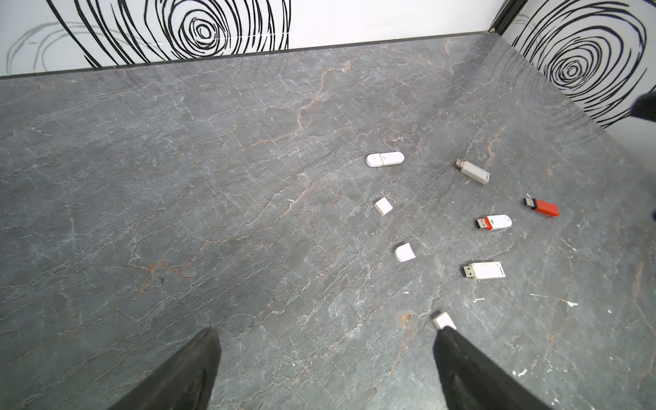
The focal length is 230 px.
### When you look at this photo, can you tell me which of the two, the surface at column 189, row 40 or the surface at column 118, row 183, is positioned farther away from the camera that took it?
The surface at column 189, row 40 is more distant.

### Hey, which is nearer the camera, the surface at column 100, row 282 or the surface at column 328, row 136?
Pretty sure it's the surface at column 100, row 282.

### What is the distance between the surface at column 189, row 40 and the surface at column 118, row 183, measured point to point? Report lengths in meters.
Estimated: 0.256 m.

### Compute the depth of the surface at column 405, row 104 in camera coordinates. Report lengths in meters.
It's about 0.408 m away.

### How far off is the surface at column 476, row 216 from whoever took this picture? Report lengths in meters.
The camera is 0.326 m from the surface at column 476, row 216.

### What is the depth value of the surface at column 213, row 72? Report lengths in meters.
It's 0.353 m away.

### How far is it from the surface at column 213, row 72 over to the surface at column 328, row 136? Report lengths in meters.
That's roughly 0.202 m.

